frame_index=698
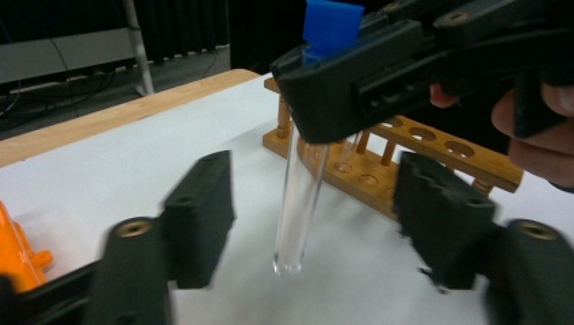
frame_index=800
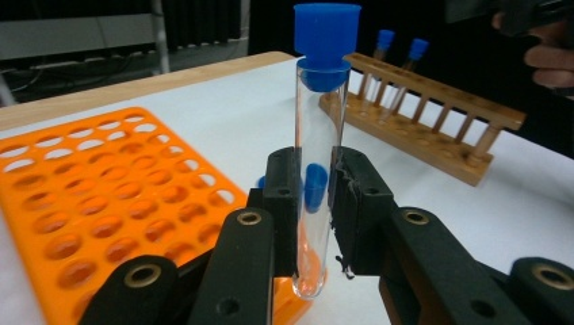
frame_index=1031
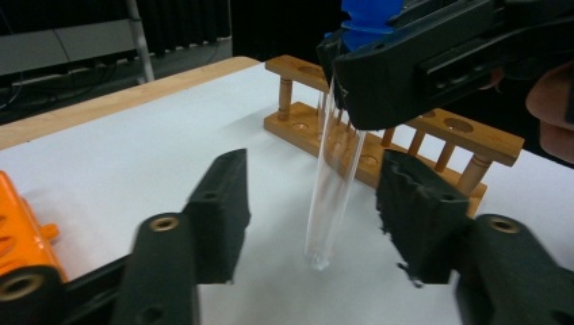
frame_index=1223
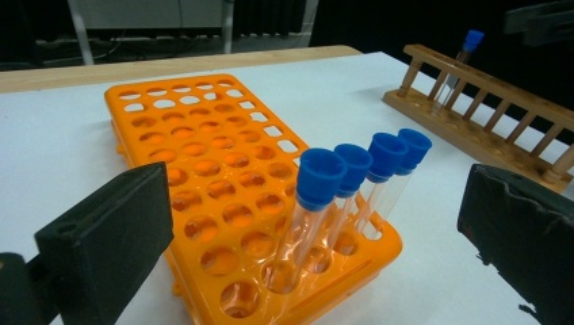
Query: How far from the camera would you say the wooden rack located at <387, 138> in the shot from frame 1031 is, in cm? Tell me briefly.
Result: Around 32.3 centimetres.
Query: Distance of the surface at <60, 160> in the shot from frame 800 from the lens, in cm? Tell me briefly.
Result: I'd say 21.7 centimetres.
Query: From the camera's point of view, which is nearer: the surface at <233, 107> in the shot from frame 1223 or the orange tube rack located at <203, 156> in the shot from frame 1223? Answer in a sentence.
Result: The nearer one is the orange tube rack located at <203, 156> in the shot from frame 1223.
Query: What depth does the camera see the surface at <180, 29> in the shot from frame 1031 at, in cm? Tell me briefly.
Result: The depth is 214.3 centimetres.
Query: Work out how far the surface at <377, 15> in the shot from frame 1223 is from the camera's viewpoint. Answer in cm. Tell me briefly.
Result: Depth: 122.1 centimetres.
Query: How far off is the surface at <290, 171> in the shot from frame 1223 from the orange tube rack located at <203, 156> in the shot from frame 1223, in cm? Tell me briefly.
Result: I get 6.2 centimetres.
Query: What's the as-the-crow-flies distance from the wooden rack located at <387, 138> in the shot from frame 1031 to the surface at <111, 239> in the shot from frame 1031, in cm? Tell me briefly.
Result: Roughly 27.9 centimetres in a straight line.
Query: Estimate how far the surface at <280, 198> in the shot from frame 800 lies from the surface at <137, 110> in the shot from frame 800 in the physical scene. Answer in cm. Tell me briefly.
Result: Close to 26.0 centimetres.
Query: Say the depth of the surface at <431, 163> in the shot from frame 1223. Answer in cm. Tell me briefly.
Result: I'd estimate 34.2 centimetres.
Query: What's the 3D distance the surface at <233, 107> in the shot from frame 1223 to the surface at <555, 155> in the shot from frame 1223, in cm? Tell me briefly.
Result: approx 44.8 centimetres
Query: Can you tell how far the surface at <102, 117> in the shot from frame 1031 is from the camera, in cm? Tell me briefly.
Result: Estimated at 36.4 centimetres.
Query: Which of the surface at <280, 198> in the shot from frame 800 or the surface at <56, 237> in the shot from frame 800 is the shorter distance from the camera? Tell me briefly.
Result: the surface at <280, 198> in the shot from frame 800
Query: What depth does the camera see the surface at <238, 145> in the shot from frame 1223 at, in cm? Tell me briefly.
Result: Its depth is about 22.4 centimetres.
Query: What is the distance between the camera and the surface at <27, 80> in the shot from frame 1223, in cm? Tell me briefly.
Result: About 35.6 centimetres from the camera.
